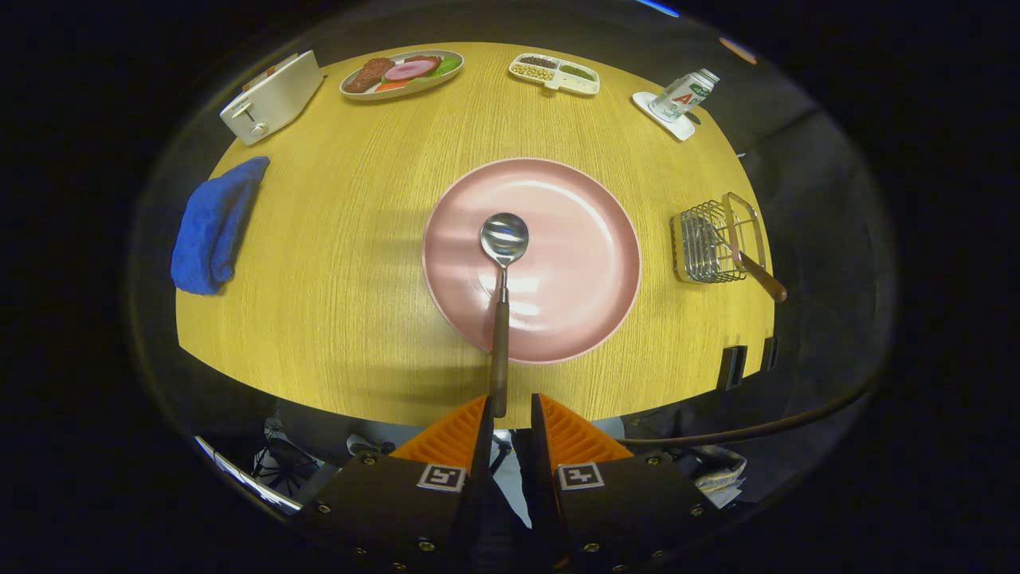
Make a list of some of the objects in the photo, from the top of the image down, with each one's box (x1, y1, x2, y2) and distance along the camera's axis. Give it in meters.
- pink plate: [422, 158, 641, 364]; 0.244 m
- utensil with brown handle: [480, 213, 529, 418]; 0.217 m

